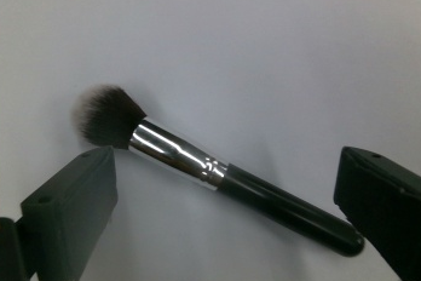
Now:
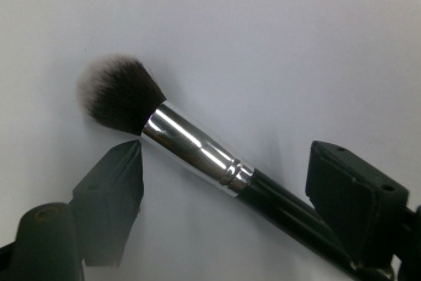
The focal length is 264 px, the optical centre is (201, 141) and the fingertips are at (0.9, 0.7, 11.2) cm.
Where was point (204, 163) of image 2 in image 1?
[184, 164]
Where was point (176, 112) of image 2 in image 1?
[156, 124]
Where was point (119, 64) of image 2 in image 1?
[104, 91]
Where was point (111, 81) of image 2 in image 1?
[99, 105]
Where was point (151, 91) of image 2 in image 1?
[133, 110]
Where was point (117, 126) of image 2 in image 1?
[108, 142]
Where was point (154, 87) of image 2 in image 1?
[135, 107]
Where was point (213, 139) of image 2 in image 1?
[191, 144]
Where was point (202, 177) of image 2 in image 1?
[185, 177]
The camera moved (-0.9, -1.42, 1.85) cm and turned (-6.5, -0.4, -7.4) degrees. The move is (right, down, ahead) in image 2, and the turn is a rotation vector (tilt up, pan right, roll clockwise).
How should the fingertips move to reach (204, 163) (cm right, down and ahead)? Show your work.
In image 1: (184, 164)
Lens distortion: small
Corrected for the turn = (184, 164) rotated by (6.5, 0.4, 7.4) degrees = (185, 132)
Disparity in y = 132 - 163 = -31 px
Pixels from centre = 132 - 141 = -9 px
Depth = (focal length * move down - pixels from centre * move ahead) / disparity = (264 * (-1.42) - (-9) * 1.85) / (-31) = (-374.88 - (-16.65)) / (-31) = -358.23 / (-31) = 11.6 cm
Right of the camera = (x - centre x) * depth / focal length = (204 - 201) * 11.6 / 264 = 0.1 cm
Down from the camera = (y - centre y) * depth / focal length = (163 - 141) * 11.6 / 264 = 1.0 cm
Offset = (right, down, depth) - fingertips = (0.1, 1.0, 11.6) - (0.9, 0.7, 11.2) = (-0.8, 0.3, 0.4) cm
Between the fingers? yes
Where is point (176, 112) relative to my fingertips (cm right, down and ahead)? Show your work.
In image 1: (156, 124)
Lens distortion: small
Corrected for the turn = (156, 124) rotated by (6.5, 0.4, 7.4) degrees = (162, 88)
Disparity in y = 88 - 112 = -24 px
Pixels from centre = 88 - 141 = -53 px
Depth = (focal length * move down - pixels from centre * move ahead) / disparity = (264 * (-1.42) - (-53) * 1.85) / (-24) = (-374.88 - (-98.05)) / (-24) = -276.83 / (-24) = 11.5 cm
Right of the camera = (x - centre x) * depth / focal length = (176 - 201) * 11.5 / 264 = -1.1 cm
Down from the camera = (y - centre y) * depth / focal length = (112 - 141) * 11.5 / 264 = -1.3 cm
Offset = (right, down, depth) - fingertips = (-1.1, -1.3, 11.5) - (0.9, 0.7, 11.2) = (-2.0, -2.0, 0.3) cm
Between the fingers? maybe
